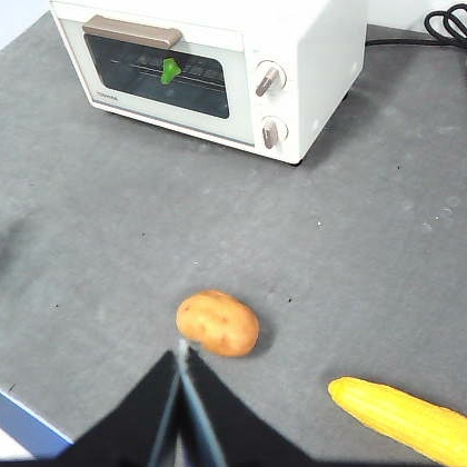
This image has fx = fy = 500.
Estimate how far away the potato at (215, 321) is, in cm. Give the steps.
True span ≈ 8.7 cm
Endpoints: (181, 304), (256, 341)
Span in pixels = sqrt((256 - 181)^2 + (341 - 304)^2) = 84 px
Distance from the camera = focal length * true span / span in pixels = 500 * 8.7 / 84 = 51.8 cm
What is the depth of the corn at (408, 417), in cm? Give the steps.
True span ≈ 4.0 cm
Endpoints: (399, 440), (416, 398)
Span in pixels = sqrt((416 - 399)^2 + (440 - 398)^2) = 45 px
Distance from the camera = focal length * true span / span in pixels = 500 * 4.0 / 45 = 44.4 cm
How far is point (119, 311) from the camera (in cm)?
59.8
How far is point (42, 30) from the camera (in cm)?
100.4
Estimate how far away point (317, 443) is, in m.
0.47
